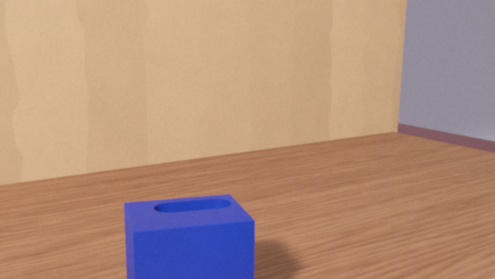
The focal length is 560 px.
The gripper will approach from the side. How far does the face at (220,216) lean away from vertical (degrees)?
90
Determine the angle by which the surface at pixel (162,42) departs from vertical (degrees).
0
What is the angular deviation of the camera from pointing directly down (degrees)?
79
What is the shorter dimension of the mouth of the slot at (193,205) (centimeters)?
2.2
